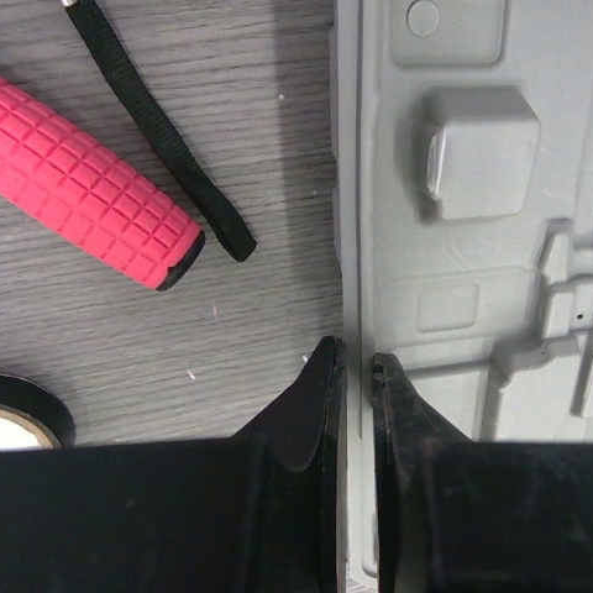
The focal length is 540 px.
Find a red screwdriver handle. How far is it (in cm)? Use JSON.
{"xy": [25, 151], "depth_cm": 10.7}
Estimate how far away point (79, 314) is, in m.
0.146
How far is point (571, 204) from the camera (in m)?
0.154
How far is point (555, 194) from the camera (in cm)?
15.2
